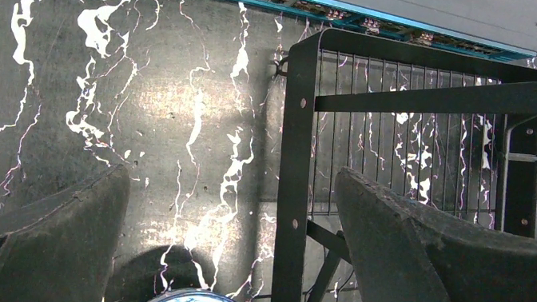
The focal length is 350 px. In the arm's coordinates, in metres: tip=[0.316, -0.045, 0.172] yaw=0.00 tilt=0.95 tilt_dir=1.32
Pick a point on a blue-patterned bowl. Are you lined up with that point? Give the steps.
Blue-patterned bowl: at (206, 300)
Going straight down, the gripper lands at: (174, 156)
Offset right in the image ≈ 0.022 m
Offset up in the image ≈ -0.115 m
Image right, in the arm's axes = (cos(yaw), sin(yaw)) = (cos(0.00), sin(0.00)) = (1.000, 0.000)
Image up, in the arm's axes = (-sin(yaw), cos(yaw)) = (0.000, 1.000)
Move = offset right × image right + offset up × image up = 0.022 × (1.000, 0.000) + (-0.115) × (0.000, 1.000) = (0.022, -0.115) m
Target = tip + move = (0.316, -0.045) + (0.022, -0.115) = (0.338, -0.160) m
Distance to move = √(0.022² + (-0.115)²) = 0.117 m
Lined up (within 0.02 m)? 0.117 ≥ 0.02, so no
